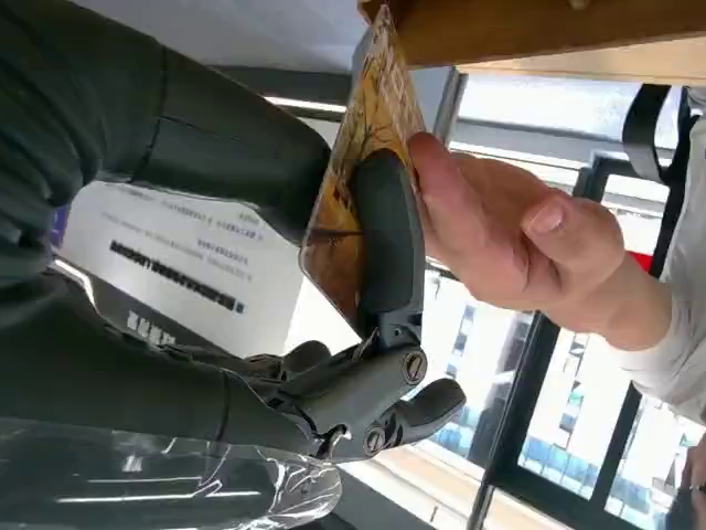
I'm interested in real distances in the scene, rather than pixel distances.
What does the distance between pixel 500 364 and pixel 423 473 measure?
0.987m

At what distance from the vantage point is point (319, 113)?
10.309 ft

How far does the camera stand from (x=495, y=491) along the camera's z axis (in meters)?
3.032

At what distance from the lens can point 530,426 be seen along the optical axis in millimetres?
3037

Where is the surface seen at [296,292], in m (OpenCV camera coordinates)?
(-0.387, 0.188, 3.347)

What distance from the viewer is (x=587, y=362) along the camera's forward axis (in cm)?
291.3

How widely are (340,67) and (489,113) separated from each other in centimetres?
97.5

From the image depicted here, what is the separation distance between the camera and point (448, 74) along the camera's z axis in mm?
1370

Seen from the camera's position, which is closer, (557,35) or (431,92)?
(557,35)

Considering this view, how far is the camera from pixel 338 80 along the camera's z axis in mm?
3100

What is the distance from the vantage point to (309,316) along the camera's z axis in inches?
134.27

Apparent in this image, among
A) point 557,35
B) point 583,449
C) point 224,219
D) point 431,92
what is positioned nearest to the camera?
point 557,35

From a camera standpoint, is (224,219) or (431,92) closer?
(431,92)

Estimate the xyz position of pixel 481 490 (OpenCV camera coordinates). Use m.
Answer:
(0.843, 1.477, 3.052)

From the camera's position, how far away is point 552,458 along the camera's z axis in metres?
2.935

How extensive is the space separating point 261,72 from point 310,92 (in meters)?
0.393

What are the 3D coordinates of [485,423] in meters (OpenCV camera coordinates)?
(0.911, 1.082, 3.197)

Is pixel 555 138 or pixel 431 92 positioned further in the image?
pixel 555 138

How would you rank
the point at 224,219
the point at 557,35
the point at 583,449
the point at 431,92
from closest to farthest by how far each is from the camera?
the point at 557,35 → the point at 431,92 → the point at 583,449 → the point at 224,219

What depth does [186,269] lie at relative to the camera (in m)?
3.750

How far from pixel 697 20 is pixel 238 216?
139.11 inches

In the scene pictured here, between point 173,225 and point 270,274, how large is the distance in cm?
98.5

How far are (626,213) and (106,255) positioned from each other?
412.5cm
